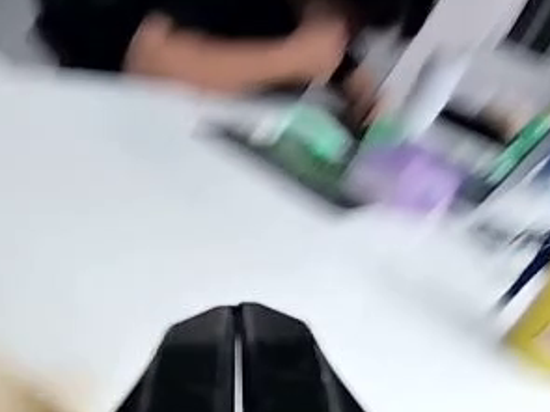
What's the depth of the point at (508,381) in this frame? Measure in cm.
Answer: Around 44.3 cm.
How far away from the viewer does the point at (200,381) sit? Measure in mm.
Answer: Depth: 70 mm.
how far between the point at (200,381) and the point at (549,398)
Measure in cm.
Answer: Straight line: 45.3 cm.
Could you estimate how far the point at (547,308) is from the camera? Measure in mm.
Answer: Approximately 493 mm.
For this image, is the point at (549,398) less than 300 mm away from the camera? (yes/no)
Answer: No.
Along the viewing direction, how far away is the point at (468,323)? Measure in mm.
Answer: 508 mm or so.
